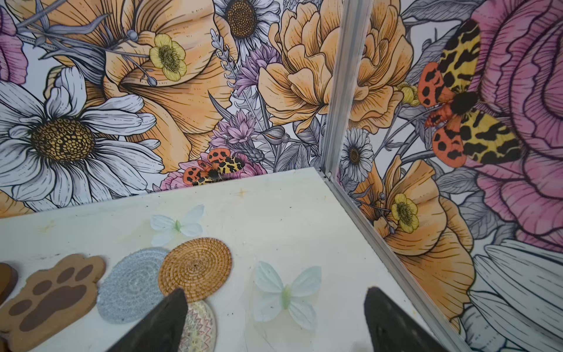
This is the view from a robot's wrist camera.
forward gripper travel left to the stitched coaster at x=130, y=295 - 12.7 cm
forward reach from the jaw tips to the paw-print coaster at x=57, y=296 - 12.6 cm
the paw-print coaster at x=57, y=296 left-right relation to gripper - left
the stitched coaster at x=130, y=295 offset left or right of the jaws - left 20.6 cm
